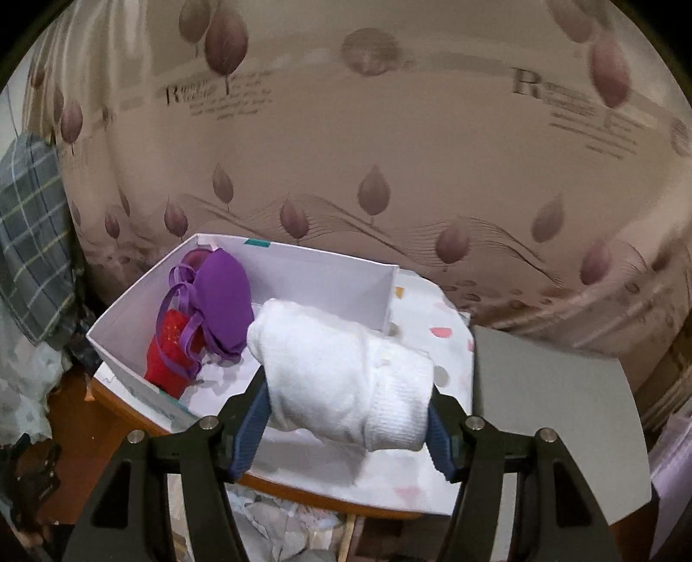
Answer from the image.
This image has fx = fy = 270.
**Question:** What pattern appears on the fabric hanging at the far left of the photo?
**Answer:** A plaid pattern of crossing lines.

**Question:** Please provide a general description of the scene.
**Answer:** A black two-fingered gripper holds a rolled white fabric item above a small table. An open white box containing several colourful items rests on the table, and a flat grey panel is visible to the right. A patterned curtain fills the background, and further fabric items can be seen at the left and beneath the table.

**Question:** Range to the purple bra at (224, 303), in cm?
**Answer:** 29.5 cm from the camera.

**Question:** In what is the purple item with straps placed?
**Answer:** In the open white box.

